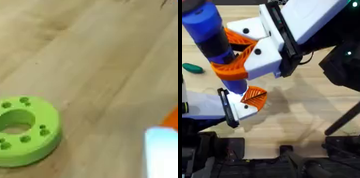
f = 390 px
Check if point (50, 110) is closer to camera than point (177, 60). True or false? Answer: true
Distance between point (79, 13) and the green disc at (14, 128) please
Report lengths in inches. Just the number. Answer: 11.2
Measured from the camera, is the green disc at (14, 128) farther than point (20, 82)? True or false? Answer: false
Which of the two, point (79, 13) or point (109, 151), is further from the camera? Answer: point (79, 13)
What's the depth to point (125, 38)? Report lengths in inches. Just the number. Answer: 22.5
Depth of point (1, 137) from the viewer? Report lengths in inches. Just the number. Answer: 14.9
